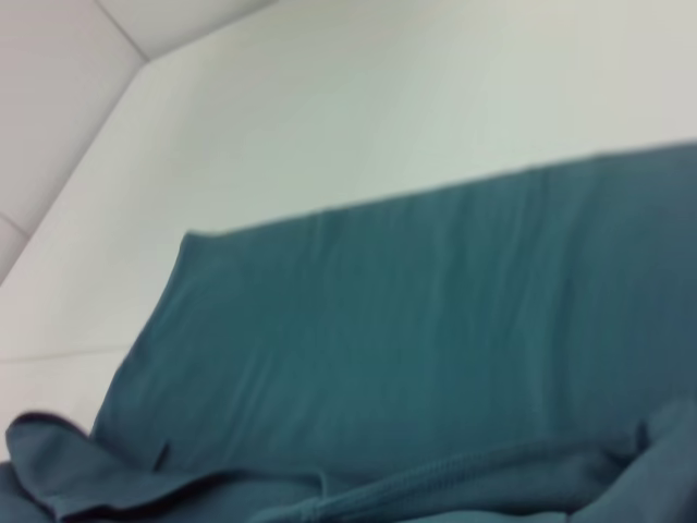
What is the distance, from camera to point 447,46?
2.135 feet

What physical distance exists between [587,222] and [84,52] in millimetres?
908

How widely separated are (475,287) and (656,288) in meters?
0.111

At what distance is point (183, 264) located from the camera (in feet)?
2.173

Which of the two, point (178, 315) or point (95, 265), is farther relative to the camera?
point (95, 265)

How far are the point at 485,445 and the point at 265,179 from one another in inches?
16.02

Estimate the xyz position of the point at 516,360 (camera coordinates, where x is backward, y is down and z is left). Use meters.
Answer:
(-0.389, 0.057, -0.095)

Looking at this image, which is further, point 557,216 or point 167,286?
point 167,286

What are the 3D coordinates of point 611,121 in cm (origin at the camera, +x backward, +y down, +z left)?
(-46.9, -10.0, -18.1)

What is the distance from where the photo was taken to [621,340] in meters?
0.364

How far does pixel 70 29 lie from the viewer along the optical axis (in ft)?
3.399

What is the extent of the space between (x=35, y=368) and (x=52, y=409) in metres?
0.087

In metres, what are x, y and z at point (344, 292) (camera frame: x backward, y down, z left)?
(-0.505, 0.022, 0.008)

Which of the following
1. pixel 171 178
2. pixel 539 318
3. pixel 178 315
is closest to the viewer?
pixel 539 318

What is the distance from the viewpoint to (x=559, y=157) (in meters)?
0.476

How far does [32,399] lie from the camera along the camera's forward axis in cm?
67.5

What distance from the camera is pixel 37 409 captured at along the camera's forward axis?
658 millimetres

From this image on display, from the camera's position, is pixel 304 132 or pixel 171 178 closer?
pixel 304 132

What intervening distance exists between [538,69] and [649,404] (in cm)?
31.5

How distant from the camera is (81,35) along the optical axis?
3.451ft

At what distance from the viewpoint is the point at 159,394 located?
548 millimetres

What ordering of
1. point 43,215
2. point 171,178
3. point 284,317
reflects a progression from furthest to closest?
point 43,215
point 171,178
point 284,317

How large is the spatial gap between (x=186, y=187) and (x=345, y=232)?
299 mm
